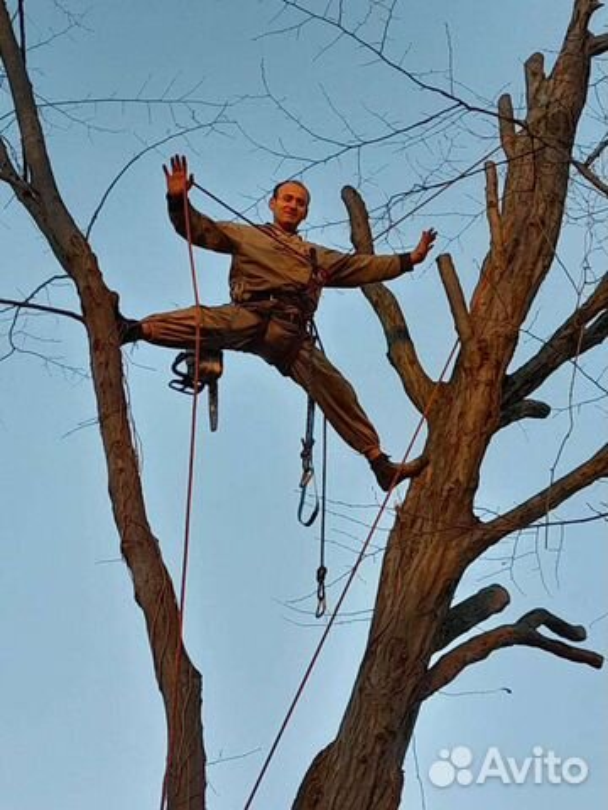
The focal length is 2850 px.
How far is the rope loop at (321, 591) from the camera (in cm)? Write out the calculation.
Endpoints: (321, 564), (320, 618)
True span ~ 17.5 cm
Apparent span = sqrt((321 - 320)**2 + (618 - 564)**2) = 54 px
Depth = focal length * true span / apparent span = 2850 * 17.5 / 54 = 923.6 cm
